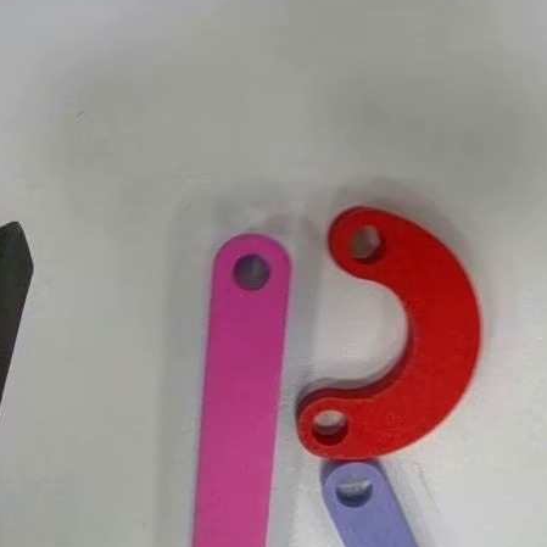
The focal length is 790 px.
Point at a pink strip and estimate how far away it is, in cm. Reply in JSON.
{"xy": [247, 311], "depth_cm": 20.0}
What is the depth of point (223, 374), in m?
0.20
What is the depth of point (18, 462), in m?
0.22
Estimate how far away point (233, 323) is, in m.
0.20
